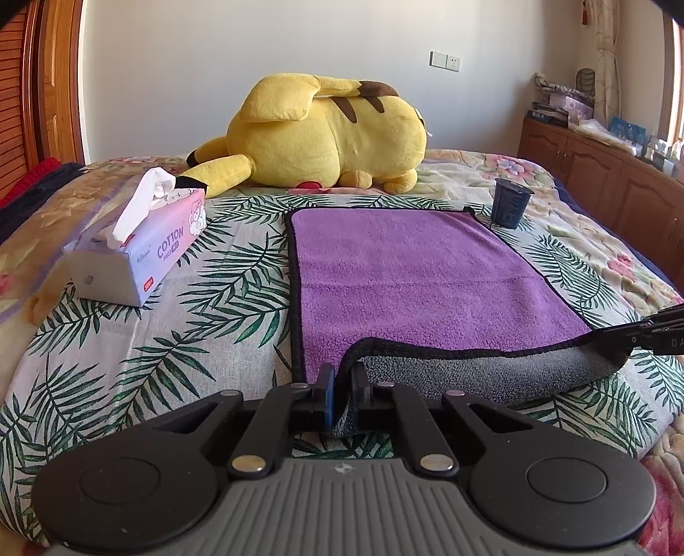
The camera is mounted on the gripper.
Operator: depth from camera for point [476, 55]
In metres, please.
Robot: 1.151 m.
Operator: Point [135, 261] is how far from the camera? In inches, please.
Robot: 7.7 in.
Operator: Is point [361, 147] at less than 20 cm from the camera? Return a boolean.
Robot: False
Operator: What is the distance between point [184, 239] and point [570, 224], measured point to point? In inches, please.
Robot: 28.2 in.
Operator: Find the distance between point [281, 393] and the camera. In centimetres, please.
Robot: 9.4 cm.
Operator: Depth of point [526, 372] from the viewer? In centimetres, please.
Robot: 17.2 cm.
